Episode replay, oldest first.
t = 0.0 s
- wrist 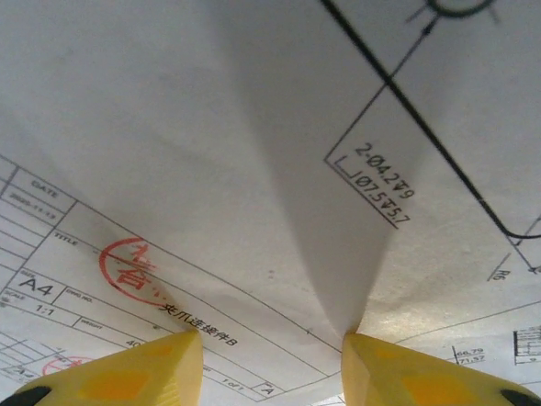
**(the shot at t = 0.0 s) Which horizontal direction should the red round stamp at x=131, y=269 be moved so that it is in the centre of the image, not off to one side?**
right

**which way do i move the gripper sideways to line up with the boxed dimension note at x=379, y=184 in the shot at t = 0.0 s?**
right

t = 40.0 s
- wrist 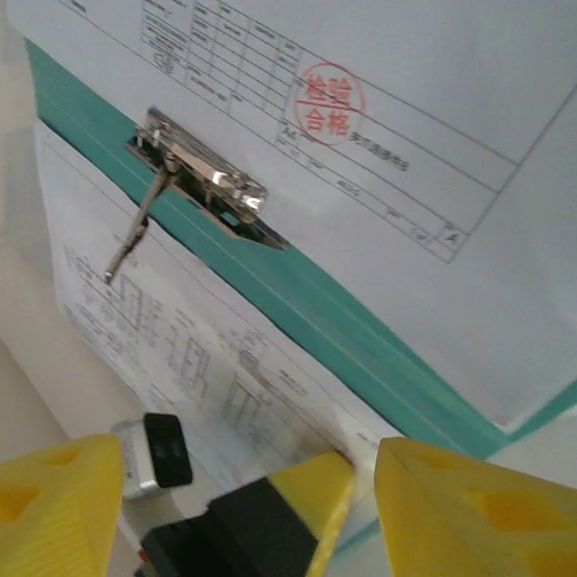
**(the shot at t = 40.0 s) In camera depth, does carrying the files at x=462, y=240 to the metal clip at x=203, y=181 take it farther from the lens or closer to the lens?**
farther

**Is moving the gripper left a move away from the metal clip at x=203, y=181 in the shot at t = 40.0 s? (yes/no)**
No.

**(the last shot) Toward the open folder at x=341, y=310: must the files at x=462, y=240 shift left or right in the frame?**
left

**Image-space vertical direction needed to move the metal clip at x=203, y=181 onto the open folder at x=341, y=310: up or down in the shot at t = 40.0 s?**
down

